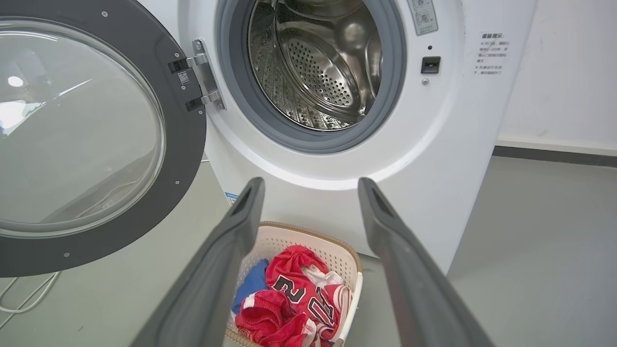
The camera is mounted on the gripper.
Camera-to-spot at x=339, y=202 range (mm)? That's 530 millimetres.
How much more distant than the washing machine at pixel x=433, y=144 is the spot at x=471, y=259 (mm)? The spot at x=471, y=259 is 228 millimetres farther back.
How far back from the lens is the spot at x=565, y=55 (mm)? About 655 millimetres.
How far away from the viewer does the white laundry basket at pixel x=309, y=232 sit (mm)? Roughly 548 millimetres.
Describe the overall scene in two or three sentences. A white front-loading washing machine stands on a grey floor with its round door swung open, showing an empty-looking metal drum. In front of it is a pale basket holding red and blue fabric items. Two dark gripper fingers reach into the view from the bottom.
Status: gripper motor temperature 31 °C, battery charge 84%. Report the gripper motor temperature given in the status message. 31 °C
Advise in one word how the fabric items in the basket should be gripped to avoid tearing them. Gently
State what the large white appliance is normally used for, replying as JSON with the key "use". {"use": "washing clothes"}
